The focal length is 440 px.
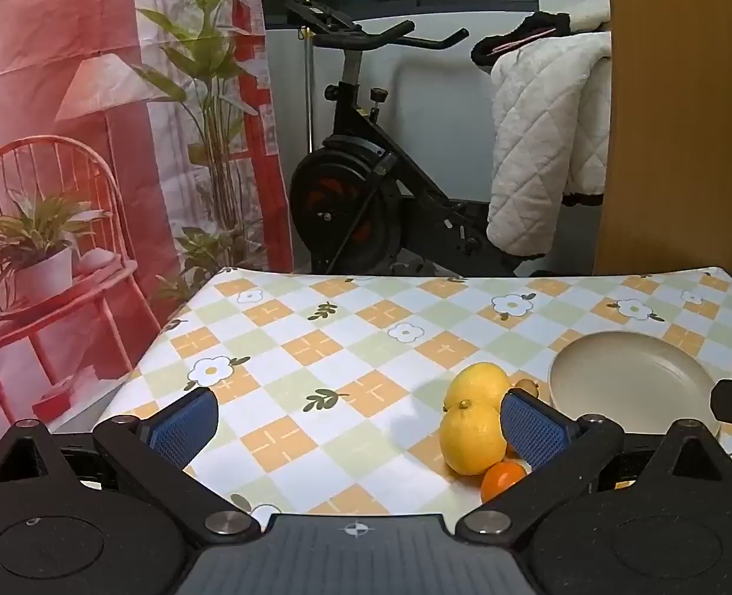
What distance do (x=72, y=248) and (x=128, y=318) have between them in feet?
0.752

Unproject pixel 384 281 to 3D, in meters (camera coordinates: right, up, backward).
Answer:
(0.028, 0.023, -0.663)

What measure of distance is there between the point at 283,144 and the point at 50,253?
3.551 feet

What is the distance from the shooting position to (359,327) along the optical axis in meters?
0.563

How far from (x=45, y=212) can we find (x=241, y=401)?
64.2cm

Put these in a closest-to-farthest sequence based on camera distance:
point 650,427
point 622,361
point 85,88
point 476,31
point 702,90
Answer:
point 650,427 < point 622,361 < point 702,90 < point 85,88 < point 476,31

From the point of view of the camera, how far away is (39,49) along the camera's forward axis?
1.911 ft

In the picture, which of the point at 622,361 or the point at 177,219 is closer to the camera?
the point at 622,361

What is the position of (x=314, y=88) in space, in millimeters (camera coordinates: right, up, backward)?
(-206, 840, -1635)

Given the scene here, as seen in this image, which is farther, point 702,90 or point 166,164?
point 166,164

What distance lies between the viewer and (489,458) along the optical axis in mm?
325

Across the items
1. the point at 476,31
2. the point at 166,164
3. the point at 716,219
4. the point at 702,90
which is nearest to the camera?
the point at 702,90

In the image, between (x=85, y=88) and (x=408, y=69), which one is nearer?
(x=85, y=88)

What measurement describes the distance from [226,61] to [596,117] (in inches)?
35.38

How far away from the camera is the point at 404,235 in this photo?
1.463m

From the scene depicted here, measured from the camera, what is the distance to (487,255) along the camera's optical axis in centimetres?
124.7

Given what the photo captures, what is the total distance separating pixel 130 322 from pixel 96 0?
752mm

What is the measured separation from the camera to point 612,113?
0.646 metres

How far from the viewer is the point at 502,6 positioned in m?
1.179

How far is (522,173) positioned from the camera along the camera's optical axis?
0.903m

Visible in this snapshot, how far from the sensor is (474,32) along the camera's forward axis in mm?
1199

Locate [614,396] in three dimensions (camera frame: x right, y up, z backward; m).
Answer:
(0.259, -0.104, -0.401)

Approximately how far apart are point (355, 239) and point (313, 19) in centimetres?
75.2
